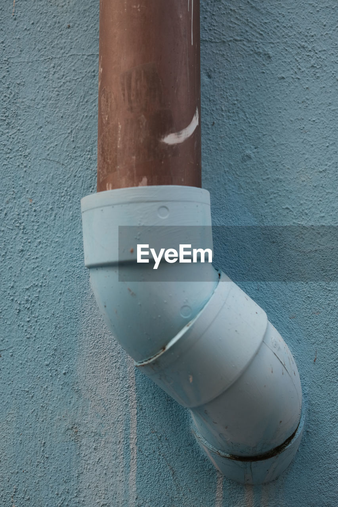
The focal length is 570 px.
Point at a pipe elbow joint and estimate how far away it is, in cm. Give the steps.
Position in the image: (197, 334)
Edge pixels: (104, 192), (283, 470)
Size in the image = √((283 - 104)² + (470 - 192)²) = 331 px
Real size ≈ 27.5 cm
Depth = focal length × real size / size in the image = 570 × 27.5 / 331 = 47.4 cm
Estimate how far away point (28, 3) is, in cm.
59.8
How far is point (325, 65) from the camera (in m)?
0.564
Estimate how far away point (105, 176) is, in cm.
47.6
